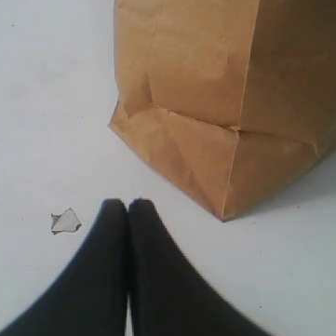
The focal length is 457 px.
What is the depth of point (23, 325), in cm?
6.6
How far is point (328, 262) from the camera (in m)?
0.296
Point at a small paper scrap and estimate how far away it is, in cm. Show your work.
Location: (64, 221)
Opposite edges: (51, 222), (78, 219)
Apparent span = sqrt((78 - 51)^2 + (222 - 219)^2) = 27 px
Physical span: about 1.8 cm
Depth = focal length * physical span / apparent span = 457 * 1.8 / 27 = 30.5 cm
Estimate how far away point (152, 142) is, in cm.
34.1
